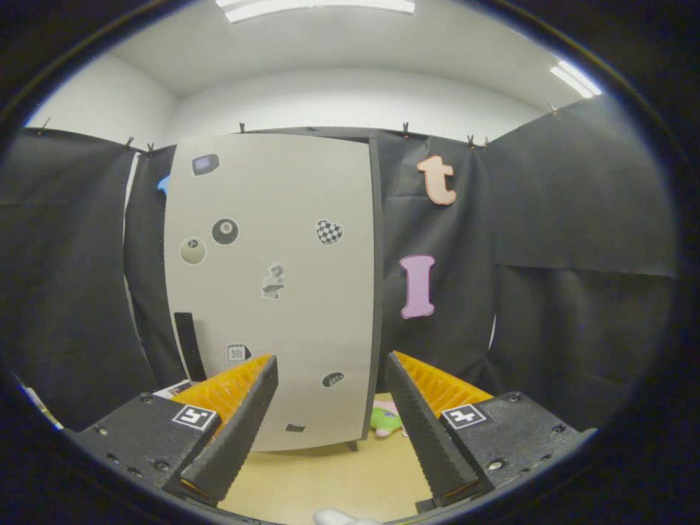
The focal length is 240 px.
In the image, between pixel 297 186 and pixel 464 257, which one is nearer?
pixel 297 186

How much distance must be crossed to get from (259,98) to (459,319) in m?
1.59

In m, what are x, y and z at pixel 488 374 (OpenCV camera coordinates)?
(0.709, 0.619, 0.919)

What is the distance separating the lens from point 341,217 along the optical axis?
0.39m

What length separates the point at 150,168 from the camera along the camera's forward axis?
2.459 ft

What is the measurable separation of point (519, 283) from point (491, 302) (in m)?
0.18

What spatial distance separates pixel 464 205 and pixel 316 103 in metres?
0.91

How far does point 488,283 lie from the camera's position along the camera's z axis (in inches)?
37.48

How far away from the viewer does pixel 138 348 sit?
62.7 cm

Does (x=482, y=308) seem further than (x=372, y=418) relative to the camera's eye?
Yes

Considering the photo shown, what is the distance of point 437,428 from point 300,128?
3.820 feet

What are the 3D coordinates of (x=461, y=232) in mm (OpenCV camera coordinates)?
(491, -154, 960)

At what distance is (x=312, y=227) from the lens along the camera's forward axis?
0.37m

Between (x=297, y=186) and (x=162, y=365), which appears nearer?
(x=297, y=186)

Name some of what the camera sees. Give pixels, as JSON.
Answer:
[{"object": "black vertical handle", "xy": [189, 344]}, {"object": "shoe cabinet", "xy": [282, 292]}, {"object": "tan wooden floor", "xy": [326, 474]}]

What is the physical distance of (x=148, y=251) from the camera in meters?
0.74

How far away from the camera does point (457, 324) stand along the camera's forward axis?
3.164 ft

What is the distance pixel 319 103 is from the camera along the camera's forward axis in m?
0.94
